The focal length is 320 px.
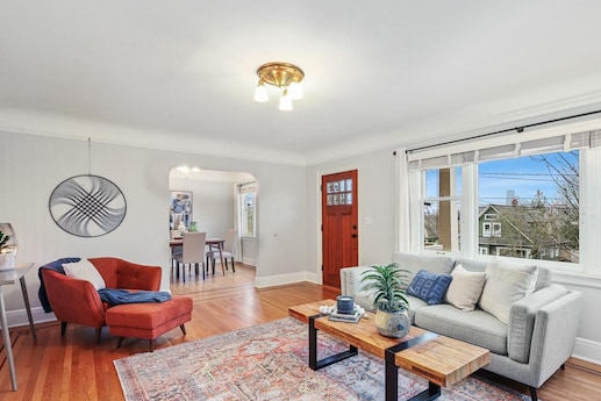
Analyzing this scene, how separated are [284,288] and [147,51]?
13.4ft

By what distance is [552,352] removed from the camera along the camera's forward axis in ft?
6.92

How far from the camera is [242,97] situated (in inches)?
126

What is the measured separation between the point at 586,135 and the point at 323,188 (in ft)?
12.2

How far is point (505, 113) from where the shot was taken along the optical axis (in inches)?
126

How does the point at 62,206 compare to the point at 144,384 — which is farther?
the point at 62,206

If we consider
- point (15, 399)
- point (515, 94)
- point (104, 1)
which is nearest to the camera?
point (104, 1)

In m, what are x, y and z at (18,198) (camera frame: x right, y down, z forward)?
(-3.16, -0.02, 3.80)

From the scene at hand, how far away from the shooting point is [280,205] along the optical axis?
19.2ft

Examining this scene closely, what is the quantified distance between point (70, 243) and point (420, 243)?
170 inches

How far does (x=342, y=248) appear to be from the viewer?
5315 mm

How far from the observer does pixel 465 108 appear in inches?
136

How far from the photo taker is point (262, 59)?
2.42m

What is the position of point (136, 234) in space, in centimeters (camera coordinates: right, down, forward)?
(-217, 45, 442)

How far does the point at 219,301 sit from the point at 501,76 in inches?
168

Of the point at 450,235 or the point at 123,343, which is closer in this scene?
the point at 123,343

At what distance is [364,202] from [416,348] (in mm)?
3100

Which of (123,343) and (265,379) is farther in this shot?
(123,343)

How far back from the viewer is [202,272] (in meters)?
6.68

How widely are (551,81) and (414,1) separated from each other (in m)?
1.82

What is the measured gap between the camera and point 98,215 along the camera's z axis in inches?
165

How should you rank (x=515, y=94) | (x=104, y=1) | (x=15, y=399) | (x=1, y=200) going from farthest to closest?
(x=1, y=200), (x=515, y=94), (x=15, y=399), (x=104, y=1)

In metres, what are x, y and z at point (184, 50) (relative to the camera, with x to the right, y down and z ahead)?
(-0.81, -1.05, 2.33)
